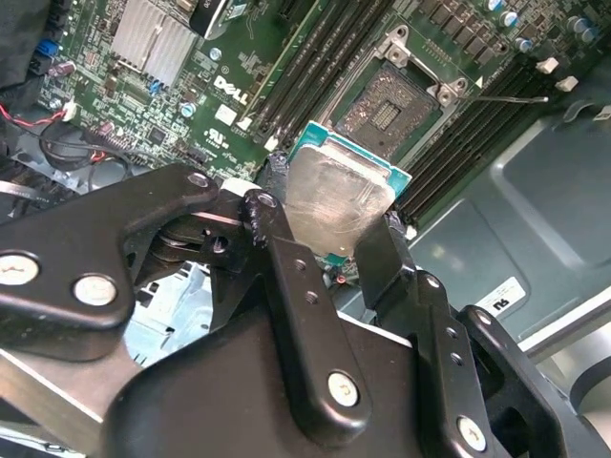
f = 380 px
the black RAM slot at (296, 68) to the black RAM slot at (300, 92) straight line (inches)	0.6
